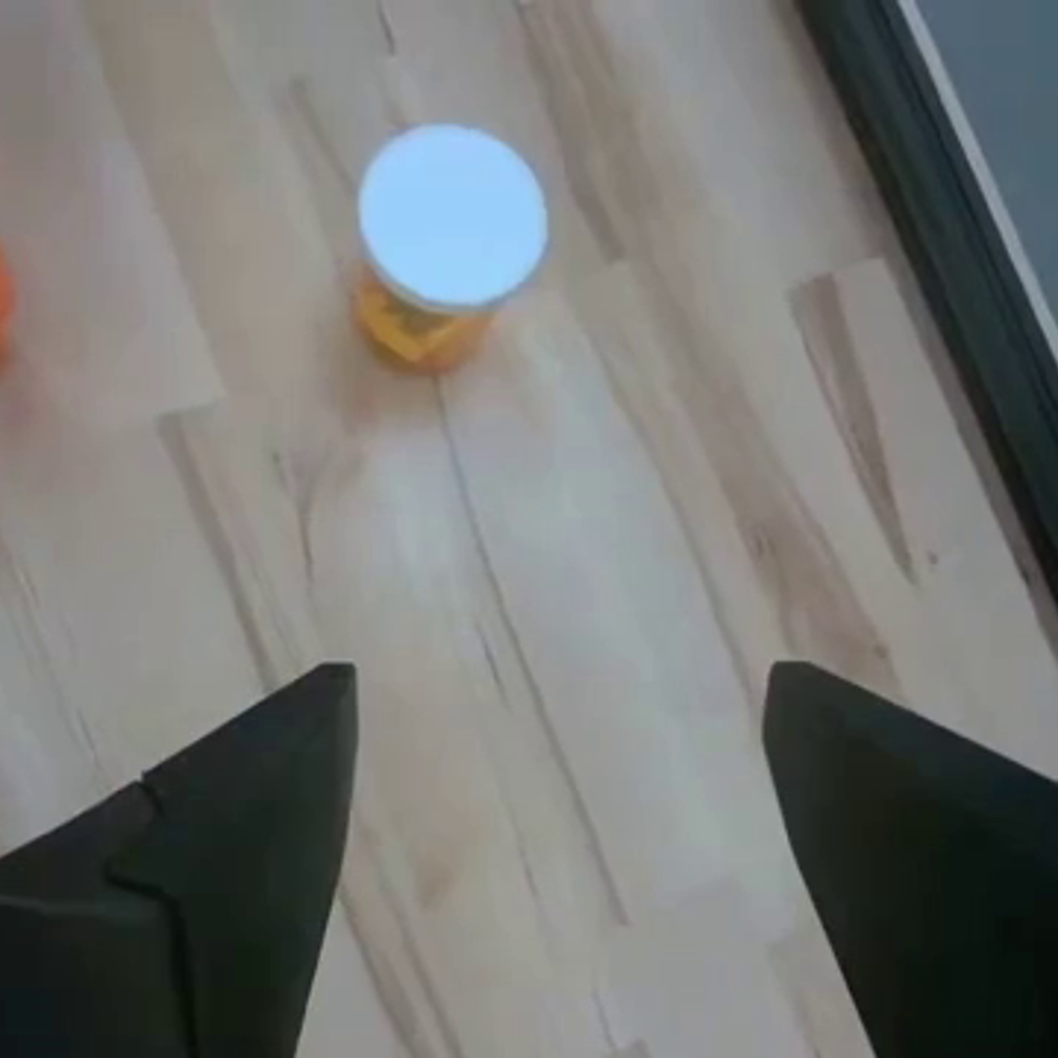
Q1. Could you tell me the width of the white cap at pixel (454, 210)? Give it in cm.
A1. 4.3cm

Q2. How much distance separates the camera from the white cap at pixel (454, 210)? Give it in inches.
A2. 8.7in

